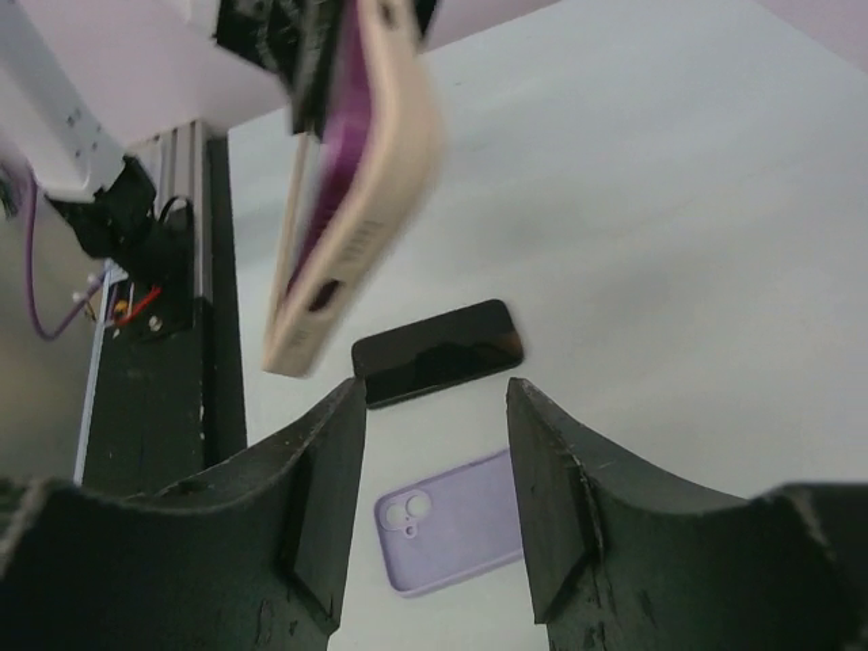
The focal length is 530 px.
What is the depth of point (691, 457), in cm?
37.5
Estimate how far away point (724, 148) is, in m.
0.531
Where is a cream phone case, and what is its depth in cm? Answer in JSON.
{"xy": [402, 155], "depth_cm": 8.7}
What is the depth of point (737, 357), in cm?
40.8
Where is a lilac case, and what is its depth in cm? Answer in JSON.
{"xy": [438, 545], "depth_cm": 38.0}
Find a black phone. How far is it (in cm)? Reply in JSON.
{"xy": [465, 345], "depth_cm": 46.3}
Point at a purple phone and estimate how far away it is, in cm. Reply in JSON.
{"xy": [332, 162], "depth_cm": 8.9}
